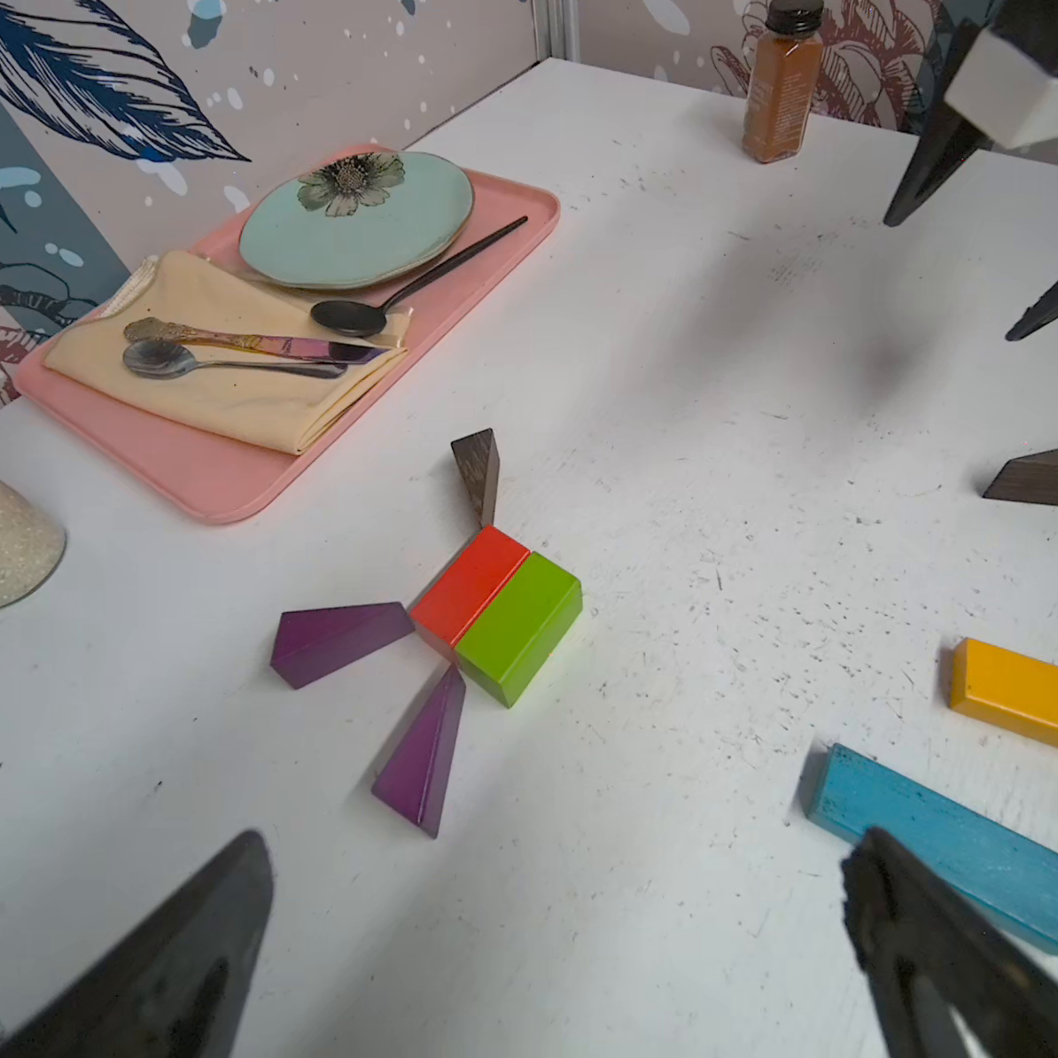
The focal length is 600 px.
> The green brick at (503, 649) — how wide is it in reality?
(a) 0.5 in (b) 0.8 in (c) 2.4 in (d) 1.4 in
(d)
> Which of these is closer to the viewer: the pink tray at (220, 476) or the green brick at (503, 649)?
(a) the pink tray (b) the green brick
(b)
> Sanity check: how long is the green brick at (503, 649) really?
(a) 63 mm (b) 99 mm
(a)
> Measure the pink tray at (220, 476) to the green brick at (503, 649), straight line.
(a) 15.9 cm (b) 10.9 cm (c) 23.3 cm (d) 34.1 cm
(c)
